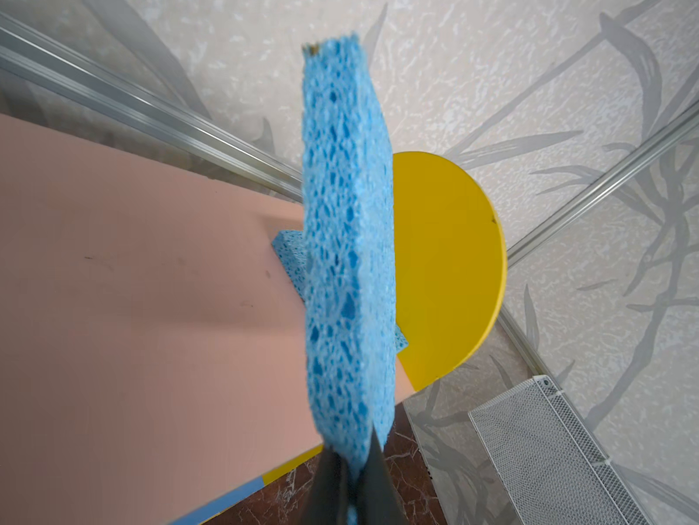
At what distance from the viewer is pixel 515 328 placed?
73.0 cm

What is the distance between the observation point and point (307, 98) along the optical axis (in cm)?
6.9

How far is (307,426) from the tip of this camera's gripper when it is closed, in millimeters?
82

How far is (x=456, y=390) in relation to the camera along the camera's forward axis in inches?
32.71

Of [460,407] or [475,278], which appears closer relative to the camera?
[475,278]

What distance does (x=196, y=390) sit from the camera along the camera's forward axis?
0.140 meters

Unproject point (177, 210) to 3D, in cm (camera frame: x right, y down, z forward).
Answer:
(-11.5, -3.2, 19.7)

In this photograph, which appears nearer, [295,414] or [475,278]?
[295,414]

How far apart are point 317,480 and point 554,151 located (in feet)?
2.208

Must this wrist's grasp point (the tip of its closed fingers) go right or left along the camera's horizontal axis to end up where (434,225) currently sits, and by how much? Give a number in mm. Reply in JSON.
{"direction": "right", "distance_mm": 72}

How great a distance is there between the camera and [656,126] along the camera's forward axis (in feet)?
1.917

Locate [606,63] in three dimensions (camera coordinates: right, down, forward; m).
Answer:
(0.392, -0.283, 0.441)

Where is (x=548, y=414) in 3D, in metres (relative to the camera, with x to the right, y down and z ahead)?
(0.436, 0.309, 0.637)

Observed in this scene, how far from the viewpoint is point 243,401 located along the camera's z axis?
0.151 metres

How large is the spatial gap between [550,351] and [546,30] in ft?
2.004

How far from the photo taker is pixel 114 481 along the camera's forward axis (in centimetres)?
10.5

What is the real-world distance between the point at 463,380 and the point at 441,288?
2.276ft

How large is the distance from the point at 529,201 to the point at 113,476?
0.752 metres

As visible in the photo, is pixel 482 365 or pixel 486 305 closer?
pixel 486 305

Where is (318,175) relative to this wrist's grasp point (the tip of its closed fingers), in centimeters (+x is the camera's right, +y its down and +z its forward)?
(-0.8, -6.9, -2.6)

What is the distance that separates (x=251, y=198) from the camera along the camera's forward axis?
260mm

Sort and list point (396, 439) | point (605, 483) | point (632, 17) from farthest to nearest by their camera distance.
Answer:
1. point (396, 439)
2. point (605, 483)
3. point (632, 17)

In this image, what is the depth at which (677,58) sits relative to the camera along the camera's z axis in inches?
18.61

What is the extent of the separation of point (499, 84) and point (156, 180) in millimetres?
445

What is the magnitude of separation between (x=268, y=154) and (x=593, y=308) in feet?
2.413

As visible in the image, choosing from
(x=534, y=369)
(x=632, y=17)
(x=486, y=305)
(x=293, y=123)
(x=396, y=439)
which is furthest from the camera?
(x=396, y=439)

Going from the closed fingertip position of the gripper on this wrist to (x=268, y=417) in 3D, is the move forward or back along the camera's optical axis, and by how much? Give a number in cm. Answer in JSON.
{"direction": "forward", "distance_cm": 6.0}
